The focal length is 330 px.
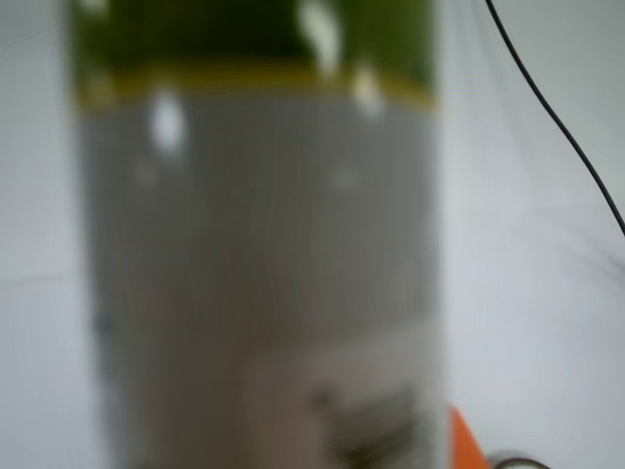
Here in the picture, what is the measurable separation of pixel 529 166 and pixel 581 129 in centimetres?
8.9

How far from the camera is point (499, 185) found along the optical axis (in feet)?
1.613

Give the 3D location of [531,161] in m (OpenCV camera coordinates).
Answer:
(0.305, -0.115, 0.490)

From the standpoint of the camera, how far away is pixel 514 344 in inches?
11.75

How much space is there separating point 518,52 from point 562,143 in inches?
5.84

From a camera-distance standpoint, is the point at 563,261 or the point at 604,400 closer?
the point at 604,400

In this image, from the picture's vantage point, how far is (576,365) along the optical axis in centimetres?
27.3

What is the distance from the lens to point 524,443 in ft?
0.732

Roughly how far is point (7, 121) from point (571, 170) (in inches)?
29.69

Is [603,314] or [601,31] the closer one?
[603,314]

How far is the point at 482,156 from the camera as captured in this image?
0.481m

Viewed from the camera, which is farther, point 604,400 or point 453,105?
point 453,105

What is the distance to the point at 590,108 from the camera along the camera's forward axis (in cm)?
47.4

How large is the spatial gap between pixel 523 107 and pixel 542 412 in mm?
402

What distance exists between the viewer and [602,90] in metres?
0.467

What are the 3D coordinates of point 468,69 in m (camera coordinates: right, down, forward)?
(0.192, -0.226, 0.443)

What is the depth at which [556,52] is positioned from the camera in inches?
17.57

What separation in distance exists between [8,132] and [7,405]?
312 millimetres

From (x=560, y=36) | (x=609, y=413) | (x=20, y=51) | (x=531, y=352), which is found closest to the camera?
(x=609, y=413)

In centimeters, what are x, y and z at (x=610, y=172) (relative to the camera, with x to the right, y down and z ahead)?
(43.8, -10.3, 50.5)

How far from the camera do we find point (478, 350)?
29.6cm

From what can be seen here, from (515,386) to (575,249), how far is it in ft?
0.798

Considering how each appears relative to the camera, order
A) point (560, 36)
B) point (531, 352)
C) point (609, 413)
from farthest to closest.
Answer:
point (560, 36) > point (531, 352) > point (609, 413)
